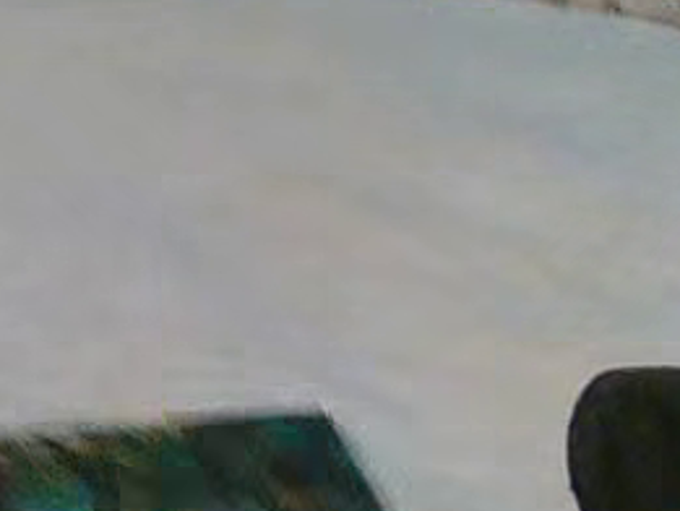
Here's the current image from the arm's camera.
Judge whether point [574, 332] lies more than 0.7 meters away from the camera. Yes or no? No
